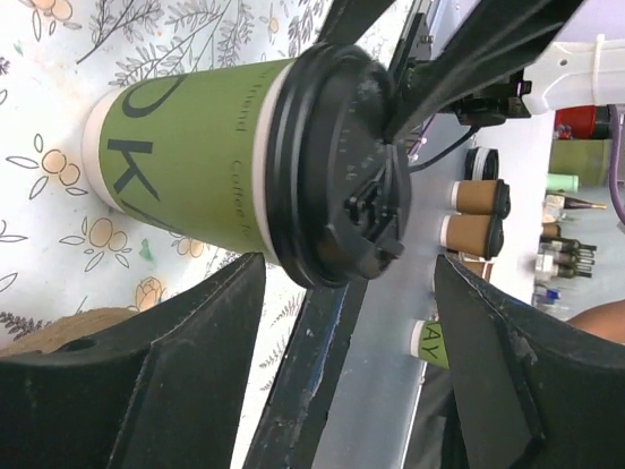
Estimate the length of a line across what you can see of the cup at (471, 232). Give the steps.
Real size ≈ 7.3 cm
Edge pixels: (471, 254), (472, 216)
Size in pixels = sqrt((472 - 471)^2 + (254 - 216)^2) = 38 px
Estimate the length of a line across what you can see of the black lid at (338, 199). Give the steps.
Real size ≈ 8.1 cm
Edge pixels: (338, 45), (338, 286)
Size in pixels = 286 - 45 = 241 px
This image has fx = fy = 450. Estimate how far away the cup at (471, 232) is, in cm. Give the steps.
Distance from the camera = focal length * real size / size in pixels = 450 * 7.3 / 38 = 86.4 cm
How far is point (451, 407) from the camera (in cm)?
100.4
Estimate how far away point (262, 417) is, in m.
0.336
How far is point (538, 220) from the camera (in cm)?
251.7
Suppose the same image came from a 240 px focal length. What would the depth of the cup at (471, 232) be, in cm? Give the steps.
Distance from the camera = focal length * real size / size in pixels = 240 * 7.3 / 38 = 46.1 cm
